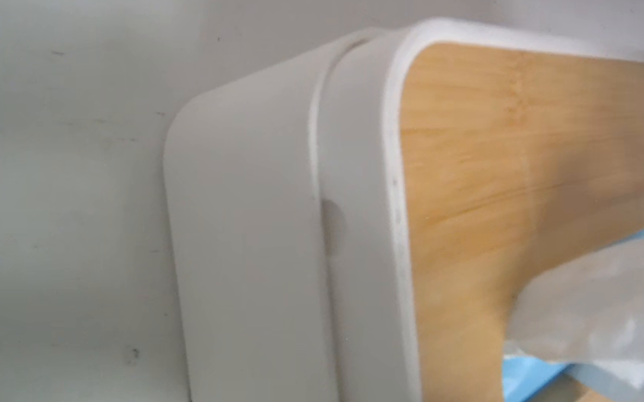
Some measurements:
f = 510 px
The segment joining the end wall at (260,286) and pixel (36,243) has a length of 5.1 centimetres.
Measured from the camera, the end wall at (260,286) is 9.9 centimetres away.
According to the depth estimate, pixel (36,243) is 10.9 centimetres from the camera.
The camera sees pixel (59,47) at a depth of 11.3 centimetres.
